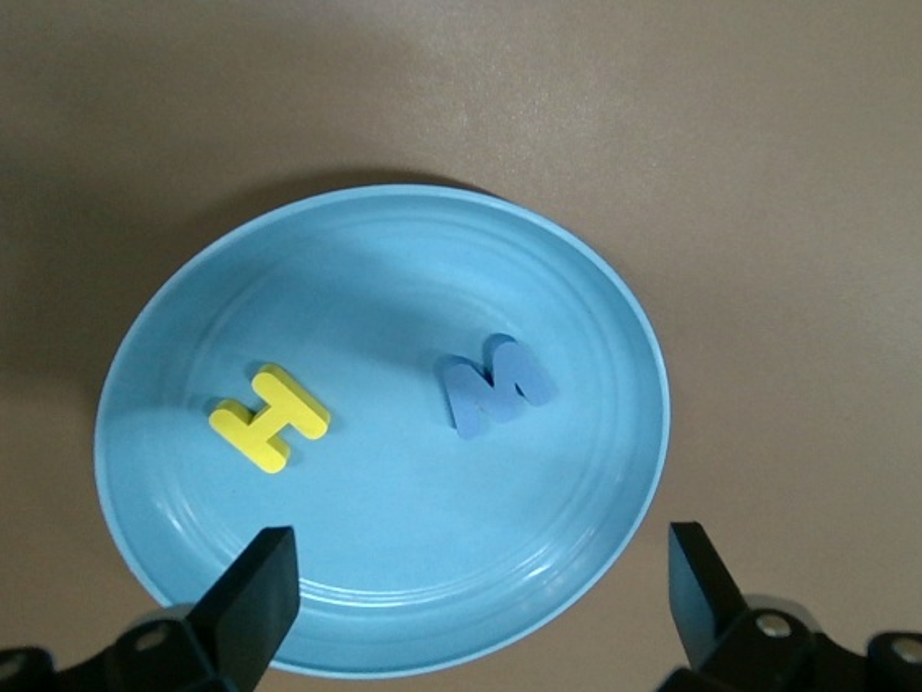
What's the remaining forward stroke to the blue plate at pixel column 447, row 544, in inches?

3.6in

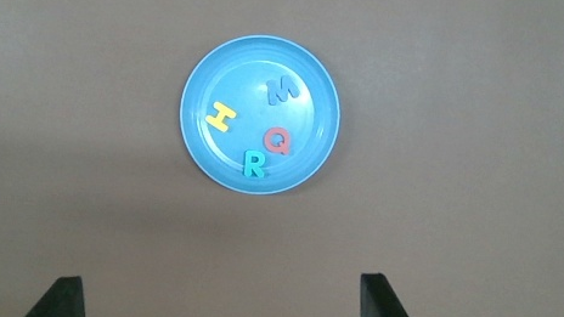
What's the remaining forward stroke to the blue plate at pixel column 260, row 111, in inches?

17.3in

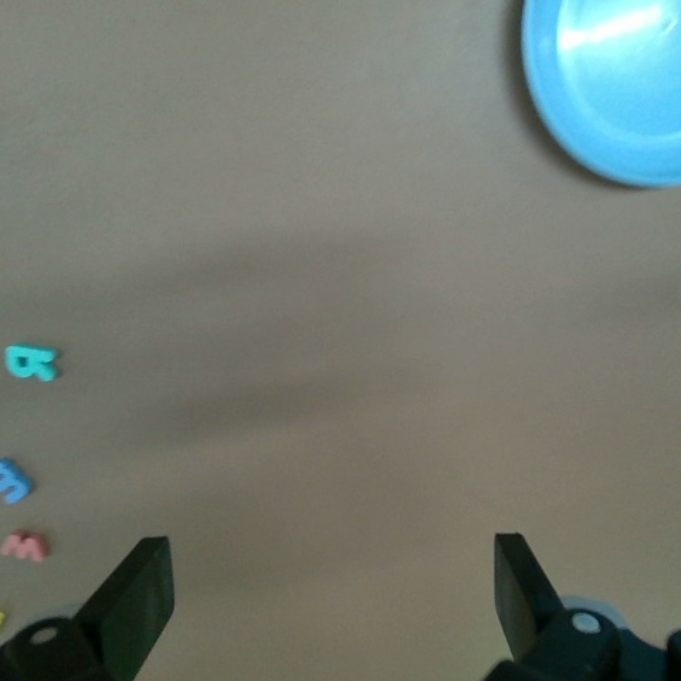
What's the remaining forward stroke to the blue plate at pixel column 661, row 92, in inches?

8.7in

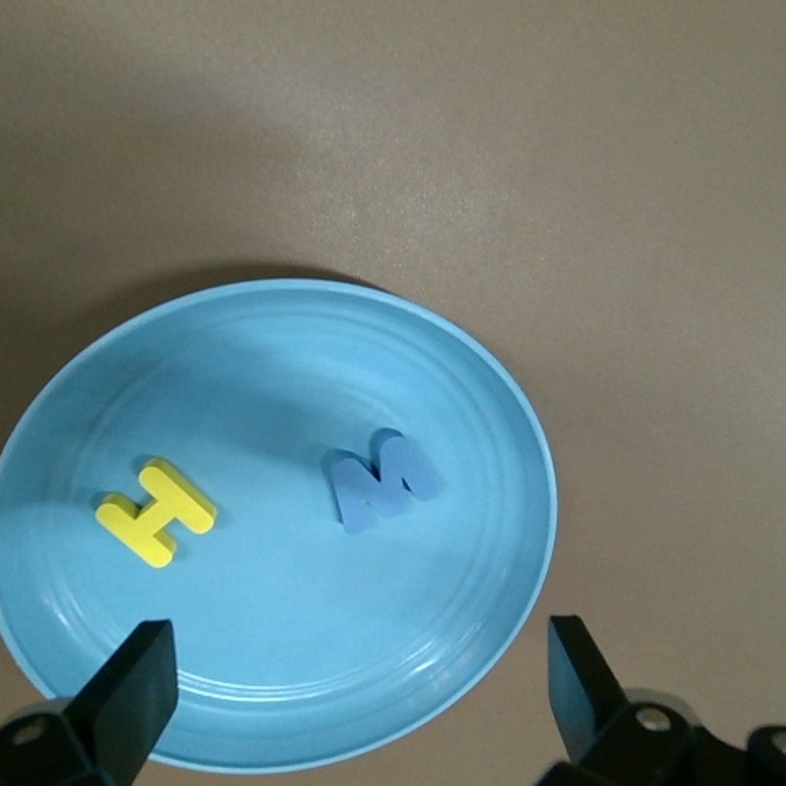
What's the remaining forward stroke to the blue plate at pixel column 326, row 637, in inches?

3.5in

